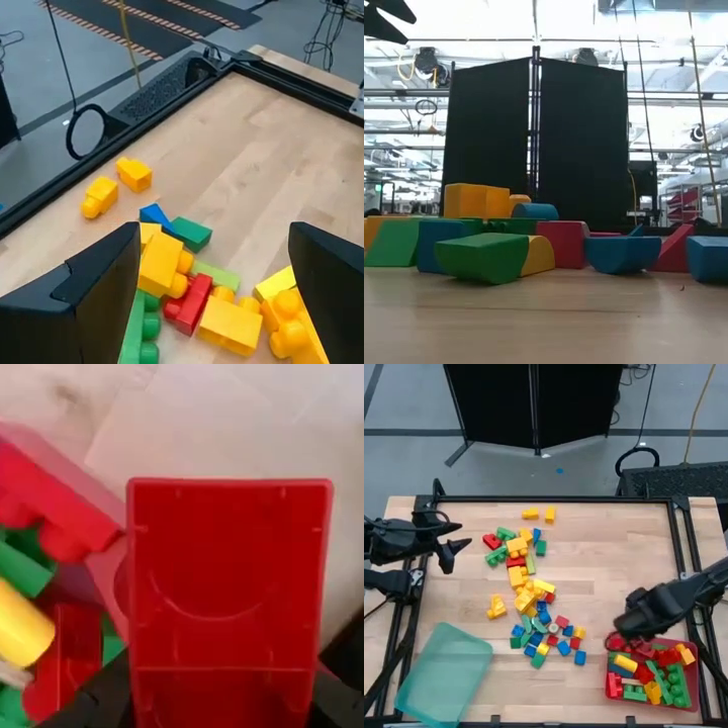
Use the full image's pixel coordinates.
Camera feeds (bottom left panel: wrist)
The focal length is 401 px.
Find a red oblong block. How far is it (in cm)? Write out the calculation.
Location: (229, 600)
Opposite edges: (129, 643), (317, 644)
Size in pixels = sqrt((317 - 129)**2 + (644 - 643)**2) = 188 px
Real size ~ 3.3 cm
Depth = focal length * real size / size in pixels = 401 * 3.3 / 188 = 7.0 cm
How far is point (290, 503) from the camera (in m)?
0.062
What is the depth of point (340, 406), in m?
0.211
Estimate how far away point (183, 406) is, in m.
0.204
